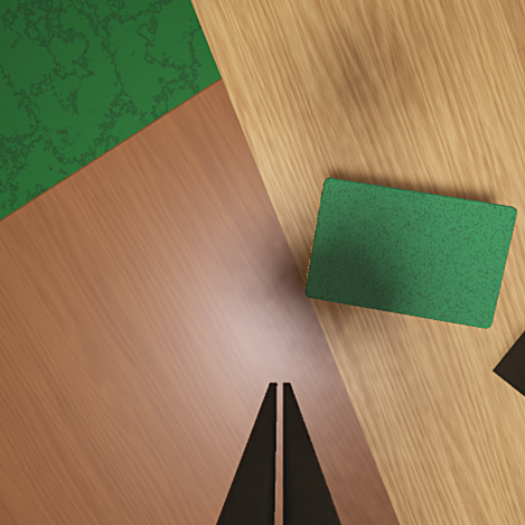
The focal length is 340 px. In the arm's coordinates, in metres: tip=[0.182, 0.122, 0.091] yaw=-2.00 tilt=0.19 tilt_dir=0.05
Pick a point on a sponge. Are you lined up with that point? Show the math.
Sponge: at (410, 252)
Spot straight below the gripper: (291, 330)
Offset right in the image ≈ 0.071 m
Offset up in the image ≈ 0.059 m
Image right, in the arm's axes = (cos(yaw), sin(yaw)) = (cos(-2.00), sin(-2.00)) = (-0.416, -0.909)
Image up, in the arm's axes = (-sin(yaw), cos(yaw)) = (0.909, -0.416)
Move = offset right * image right + offset up * image up = 0.071 * (-0.416, -0.909) + 0.059 * (0.909, -0.416) = (0.024, -0.089) m
Goal = tip + move = (0.182, 0.122) + (0.024, -0.089) = (0.206, 0.033) m
Length of the move = sqrt(0.024^2 + (-0.089)^2) = 0.092 m
Lined up (within 0.02 m)? 0.092 >= 0.02, so no
